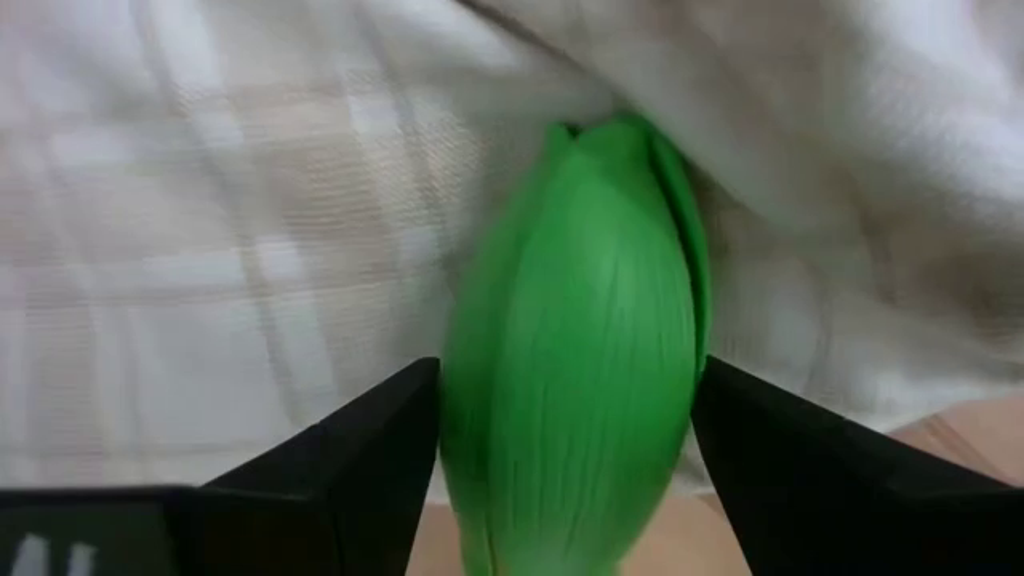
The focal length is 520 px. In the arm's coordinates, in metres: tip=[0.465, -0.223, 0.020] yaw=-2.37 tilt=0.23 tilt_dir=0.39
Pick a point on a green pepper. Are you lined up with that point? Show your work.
Green pepper: pixel (576, 352)
Spot straight below the gripper: (573, 379)
Offset right in the picture ≈ 0.003 m
Offset up in the picture ≈ 0.018 m
Picture right, in the arm's axes = (cos(yaw), sin(yaw)) = (cos(-2.37), sin(-2.37)) = (-0.717, -0.697)
Picture up, in the arm's axes = (-sin(yaw), cos(yaw)) = (0.697, -0.717)
Move = offset right × picture right + offset up × picture up = 0.003 × (-0.717, -0.697) + 0.018 × (0.697, -0.717) = (0.010, -0.015) m
Goal = tip + move = (0.465, -0.223) + (0.010, -0.015) = (0.475, -0.238) m
Distance to move = √(0.010² + (-0.015)²) = 0.018 m
Lined up (within 0.02 m)? 0.018 < 0.02, so yes
